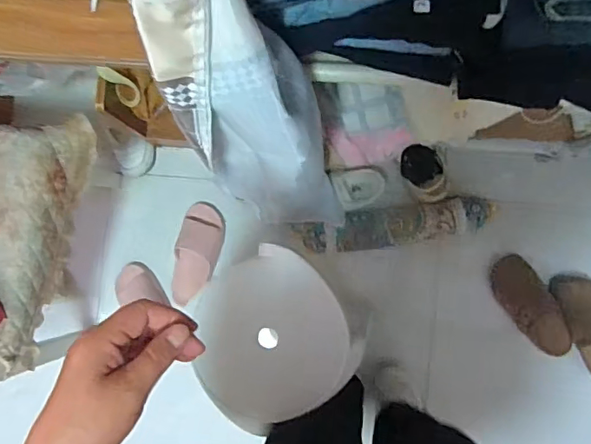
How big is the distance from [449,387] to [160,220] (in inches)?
30.35

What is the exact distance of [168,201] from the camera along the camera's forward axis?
1.255m

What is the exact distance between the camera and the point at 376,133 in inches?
42.14

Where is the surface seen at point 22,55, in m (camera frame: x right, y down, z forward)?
(-0.293, -0.177, 0.537)

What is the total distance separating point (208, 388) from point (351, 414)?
37.1cm

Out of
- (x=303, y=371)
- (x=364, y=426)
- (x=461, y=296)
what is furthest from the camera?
(x=461, y=296)

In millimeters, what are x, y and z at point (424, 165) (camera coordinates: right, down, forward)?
(271, -118, 1132)

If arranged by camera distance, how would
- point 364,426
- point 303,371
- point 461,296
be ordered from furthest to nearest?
point 461,296 > point 364,426 > point 303,371

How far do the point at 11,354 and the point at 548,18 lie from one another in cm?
91.5

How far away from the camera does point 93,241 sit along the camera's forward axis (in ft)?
3.964

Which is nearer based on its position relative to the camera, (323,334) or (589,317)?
(323,334)

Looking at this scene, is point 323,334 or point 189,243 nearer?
point 323,334

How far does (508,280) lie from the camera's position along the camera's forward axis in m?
1.131

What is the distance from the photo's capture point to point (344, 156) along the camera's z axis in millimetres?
1147

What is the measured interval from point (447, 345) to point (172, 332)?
93.8 cm

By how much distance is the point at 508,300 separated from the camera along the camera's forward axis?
3.733 feet

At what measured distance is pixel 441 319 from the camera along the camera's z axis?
3.861 ft

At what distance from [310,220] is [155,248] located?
403 mm

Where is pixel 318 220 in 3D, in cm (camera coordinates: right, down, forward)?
(4.7, -0.2, 113.9)

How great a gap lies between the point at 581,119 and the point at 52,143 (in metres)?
0.980

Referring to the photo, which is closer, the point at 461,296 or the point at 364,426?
the point at 364,426

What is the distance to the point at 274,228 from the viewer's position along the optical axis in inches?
46.09

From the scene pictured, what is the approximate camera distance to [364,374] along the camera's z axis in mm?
1128
